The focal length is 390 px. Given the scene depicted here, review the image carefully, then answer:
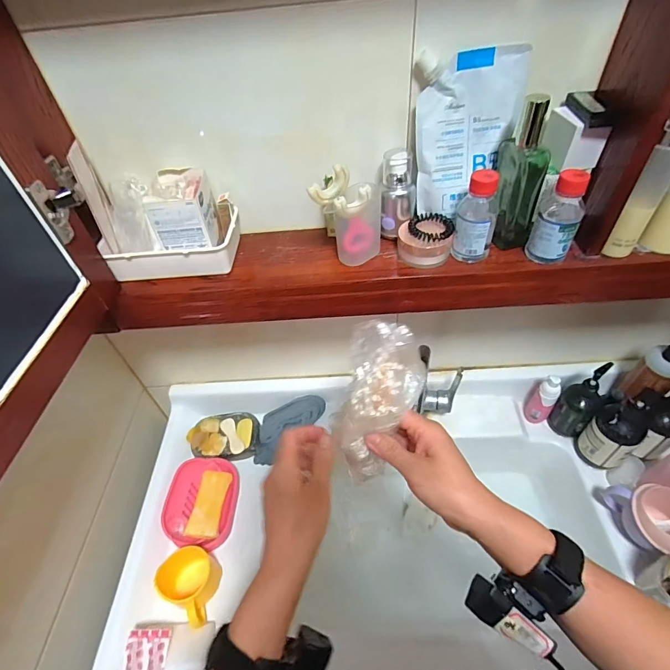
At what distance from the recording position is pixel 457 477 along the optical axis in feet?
1.144

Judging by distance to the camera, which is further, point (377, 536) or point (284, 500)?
point (377, 536)

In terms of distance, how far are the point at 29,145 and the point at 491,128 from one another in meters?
0.468

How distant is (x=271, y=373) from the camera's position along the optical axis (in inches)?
34.74

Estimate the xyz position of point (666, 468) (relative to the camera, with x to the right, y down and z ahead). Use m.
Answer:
(0.568, 0.229, 0.674)

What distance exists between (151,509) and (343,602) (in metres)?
0.385

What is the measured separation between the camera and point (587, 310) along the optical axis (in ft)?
2.655

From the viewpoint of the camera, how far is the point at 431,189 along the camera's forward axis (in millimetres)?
470

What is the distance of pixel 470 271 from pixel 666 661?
0.375m

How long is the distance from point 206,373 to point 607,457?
0.777 metres

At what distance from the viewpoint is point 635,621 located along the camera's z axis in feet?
0.977

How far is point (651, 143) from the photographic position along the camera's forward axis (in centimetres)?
37.4

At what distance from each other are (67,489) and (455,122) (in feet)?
2.601

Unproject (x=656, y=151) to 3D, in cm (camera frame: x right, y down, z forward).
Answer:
(30.9, -17.5, 37.7)

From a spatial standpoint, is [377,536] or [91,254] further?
[377,536]

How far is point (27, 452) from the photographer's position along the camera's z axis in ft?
2.013

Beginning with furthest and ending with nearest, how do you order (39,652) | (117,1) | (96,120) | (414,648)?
(414,648), (39,652), (96,120), (117,1)

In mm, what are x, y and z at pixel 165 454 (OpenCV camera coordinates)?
(-330, 232, 765)

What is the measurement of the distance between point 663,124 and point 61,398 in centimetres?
88.6

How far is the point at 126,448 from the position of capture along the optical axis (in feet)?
2.486

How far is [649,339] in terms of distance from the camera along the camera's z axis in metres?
0.738

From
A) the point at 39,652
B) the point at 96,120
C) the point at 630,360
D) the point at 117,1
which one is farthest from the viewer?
the point at 630,360
